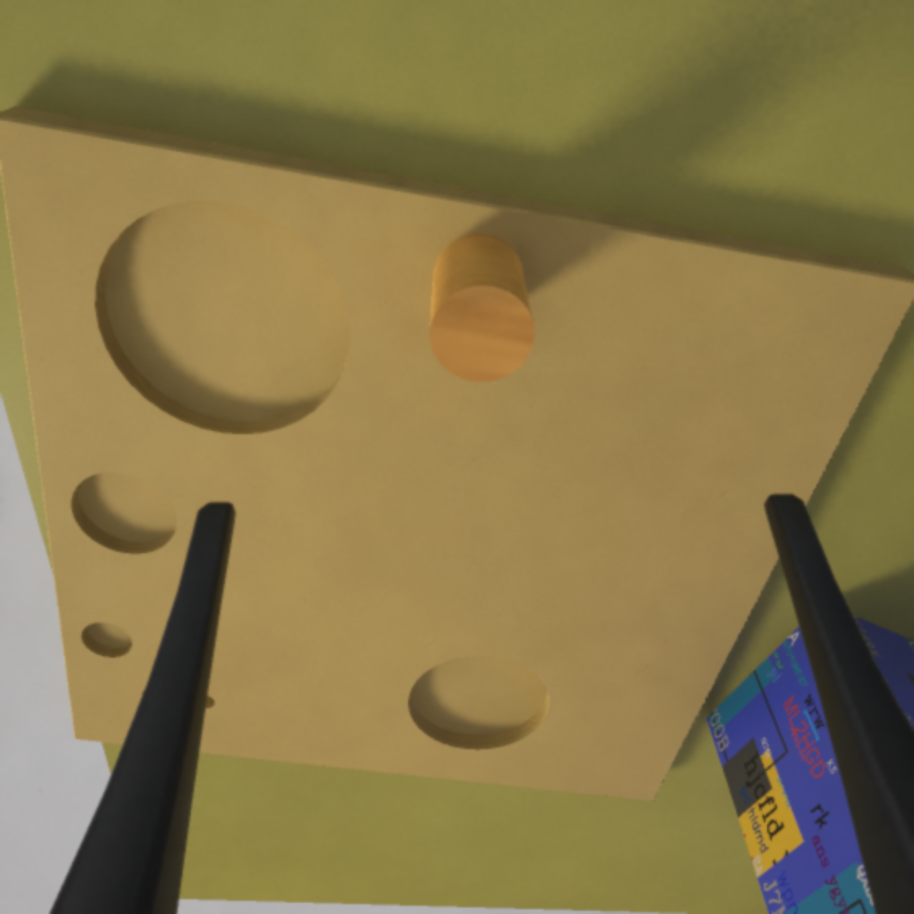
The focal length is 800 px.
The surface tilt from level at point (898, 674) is 90 degrees.
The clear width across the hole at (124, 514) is 2.4 cm.
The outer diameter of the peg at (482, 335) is 1.7 cm.
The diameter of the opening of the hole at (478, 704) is 3.9 cm.
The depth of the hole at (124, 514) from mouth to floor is 0.4 cm.
